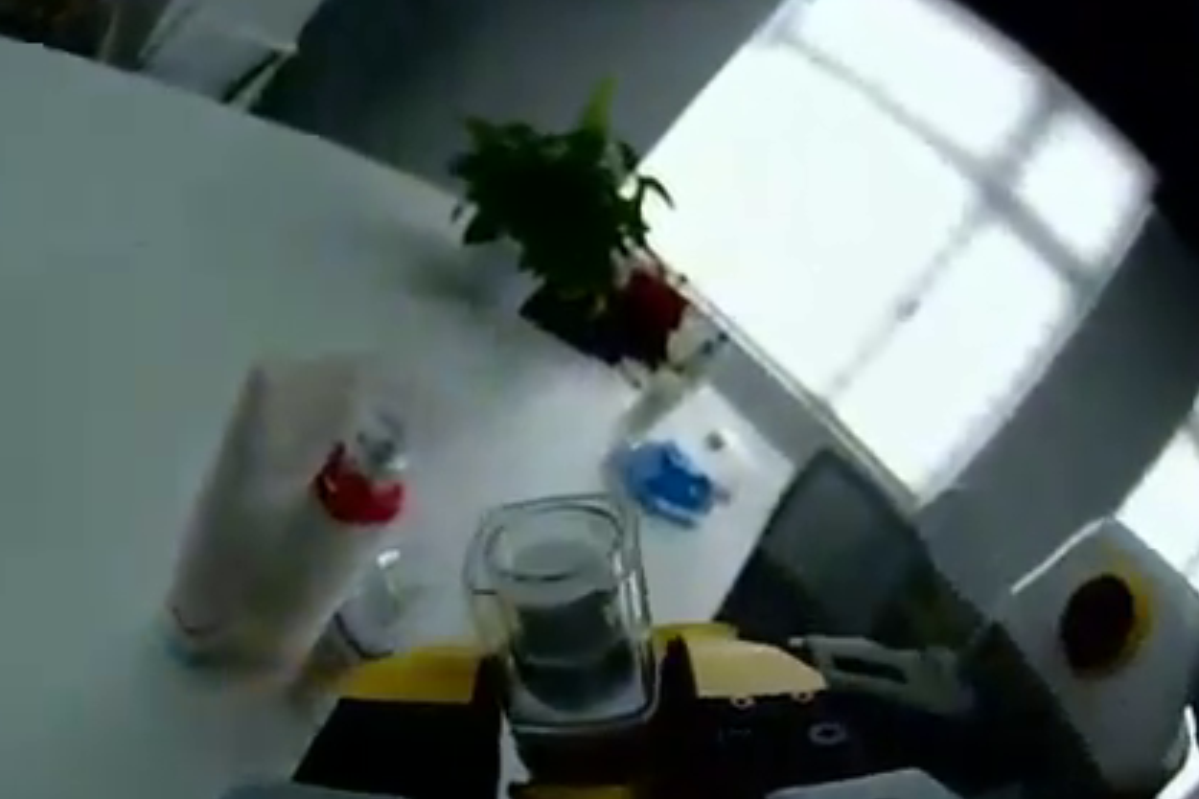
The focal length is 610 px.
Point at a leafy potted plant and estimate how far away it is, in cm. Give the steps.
Location: (550, 194)
Opposite edges: (515, 122), (611, 303)
Size in pixels = sqrt((611 - 515)^2 + (303 - 122)^2) = 205 px
True size: about 33.4 cm
Distance from the camera = focal length * true size / size in pixels = 610 * 33.4 / 205 = 99.4 cm
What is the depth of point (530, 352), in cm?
95.2
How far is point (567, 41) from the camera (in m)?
2.314
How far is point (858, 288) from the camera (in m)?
1.968
